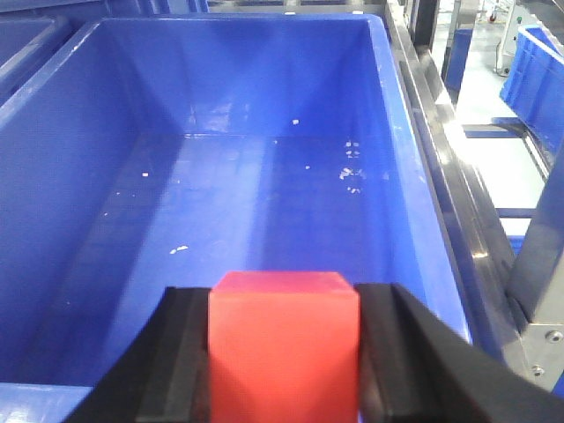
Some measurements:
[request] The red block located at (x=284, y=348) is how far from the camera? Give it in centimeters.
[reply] 9.4
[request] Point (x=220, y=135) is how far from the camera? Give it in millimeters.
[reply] 635
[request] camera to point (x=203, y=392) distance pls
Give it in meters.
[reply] 0.084
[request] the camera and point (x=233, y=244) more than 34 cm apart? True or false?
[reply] True
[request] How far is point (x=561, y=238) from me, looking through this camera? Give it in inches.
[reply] 13.0
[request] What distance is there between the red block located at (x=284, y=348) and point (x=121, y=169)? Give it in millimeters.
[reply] 532
